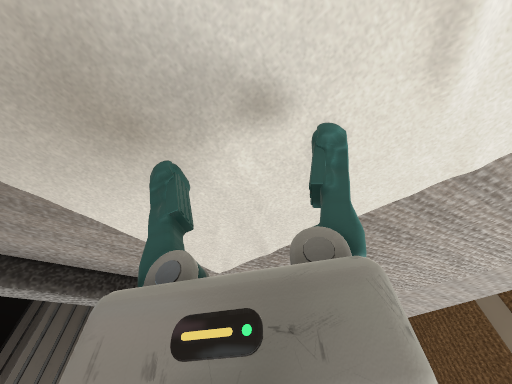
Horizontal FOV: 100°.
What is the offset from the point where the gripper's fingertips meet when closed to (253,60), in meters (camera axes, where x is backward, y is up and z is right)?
(0.003, 0.053, 0.004)

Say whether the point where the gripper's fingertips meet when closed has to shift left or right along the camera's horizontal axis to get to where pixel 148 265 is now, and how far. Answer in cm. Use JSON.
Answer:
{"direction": "left", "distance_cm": 3.4}

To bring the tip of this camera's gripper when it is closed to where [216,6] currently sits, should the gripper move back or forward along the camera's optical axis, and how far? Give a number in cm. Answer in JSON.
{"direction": "back", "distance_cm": 2.0}

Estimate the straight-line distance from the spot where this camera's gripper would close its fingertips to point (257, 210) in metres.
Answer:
0.099

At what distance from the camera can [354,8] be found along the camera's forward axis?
0.340 ft

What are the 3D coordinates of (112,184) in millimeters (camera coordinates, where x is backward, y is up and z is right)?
(-181, 6, -121)

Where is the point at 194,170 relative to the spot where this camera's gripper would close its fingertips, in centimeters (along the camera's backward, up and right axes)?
(-5.1, -0.2, -4.4)

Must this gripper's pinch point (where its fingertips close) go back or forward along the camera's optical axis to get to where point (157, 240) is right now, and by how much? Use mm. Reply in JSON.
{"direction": "back", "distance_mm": 36}

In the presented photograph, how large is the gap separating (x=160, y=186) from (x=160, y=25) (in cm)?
8.0

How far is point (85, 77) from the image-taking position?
121 mm

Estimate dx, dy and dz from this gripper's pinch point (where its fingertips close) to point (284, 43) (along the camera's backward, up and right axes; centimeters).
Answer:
(0.9, 5.9, 2.1)

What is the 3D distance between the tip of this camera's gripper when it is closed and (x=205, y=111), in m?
0.045

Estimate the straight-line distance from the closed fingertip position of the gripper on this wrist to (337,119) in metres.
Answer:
0.072

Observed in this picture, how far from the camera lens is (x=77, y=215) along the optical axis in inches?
8.25

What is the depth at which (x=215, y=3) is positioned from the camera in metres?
0.101

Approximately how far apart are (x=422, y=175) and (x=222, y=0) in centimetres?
19.7

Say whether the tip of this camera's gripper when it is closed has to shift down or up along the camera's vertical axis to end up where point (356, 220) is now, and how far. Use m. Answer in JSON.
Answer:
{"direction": "down", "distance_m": 0.029}

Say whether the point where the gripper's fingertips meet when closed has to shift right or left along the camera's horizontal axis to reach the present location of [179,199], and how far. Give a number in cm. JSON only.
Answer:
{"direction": "left", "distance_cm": 3.0}

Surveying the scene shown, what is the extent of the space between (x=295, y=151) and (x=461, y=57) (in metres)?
0.103

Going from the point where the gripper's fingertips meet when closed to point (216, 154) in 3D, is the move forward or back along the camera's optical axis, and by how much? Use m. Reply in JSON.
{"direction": "forward", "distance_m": 0.041}
